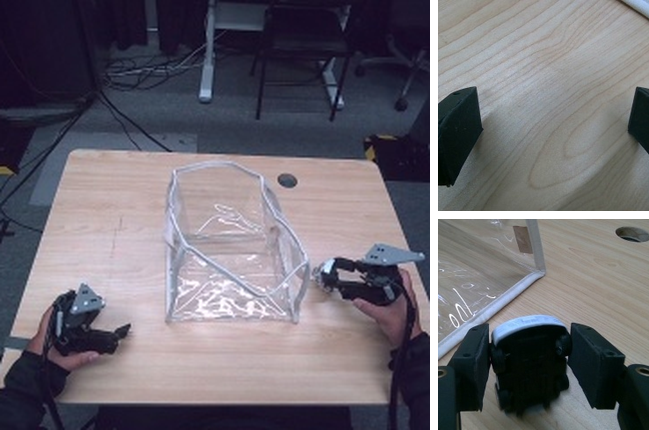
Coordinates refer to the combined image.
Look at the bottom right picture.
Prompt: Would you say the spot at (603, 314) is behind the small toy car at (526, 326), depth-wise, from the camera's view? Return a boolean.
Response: true

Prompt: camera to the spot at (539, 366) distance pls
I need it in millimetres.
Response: 97 millimetres

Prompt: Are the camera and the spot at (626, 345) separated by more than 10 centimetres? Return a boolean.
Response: true

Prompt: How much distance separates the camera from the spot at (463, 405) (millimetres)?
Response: 69 millimetres

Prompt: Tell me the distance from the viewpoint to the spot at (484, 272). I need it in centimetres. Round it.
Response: 22 centimetres

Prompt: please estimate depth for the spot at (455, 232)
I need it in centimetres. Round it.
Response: 28 centimetres

